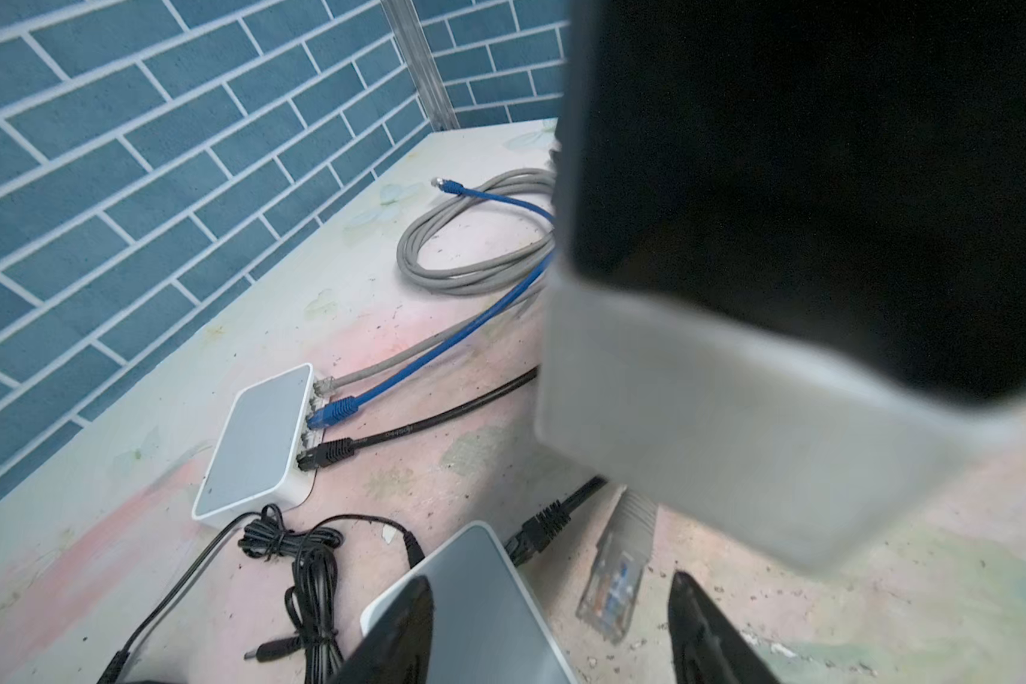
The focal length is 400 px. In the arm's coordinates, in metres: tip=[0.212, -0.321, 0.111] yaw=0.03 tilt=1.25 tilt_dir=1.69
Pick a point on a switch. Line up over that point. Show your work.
Switch: at (479, 607)
Going straight down, the gripper lands at: (607, 673)
Gap right in the picture ~ -0.050 m
Gap up in the picture ~ 0.022 m
Picture right, in the arm's axes = (cos(yaw), sin(yaw)) = (cos(0.03), sin(0.03)) = (1.000, 0.030)
Picture up, in the arm's axes = (-sin(yaw), cos(yaw)) = (-0.030, 1.000)
Move = gap right * picture right + gap up * picture up = -0.050 * (1.000, 0.030) + 0.022 * (-0.030, 1.000) = (-0.051, 0.020) m
Target = tip + move = (0.212, -0.321) + (-0.051, 0.020) = (0.161, -0.301) m
Length of the move = sqrt((-0.051)**2 + 0.020**2) = 0.055 m
Lined up already (within 0.02 m)? 0.055 >= 0.02, so no
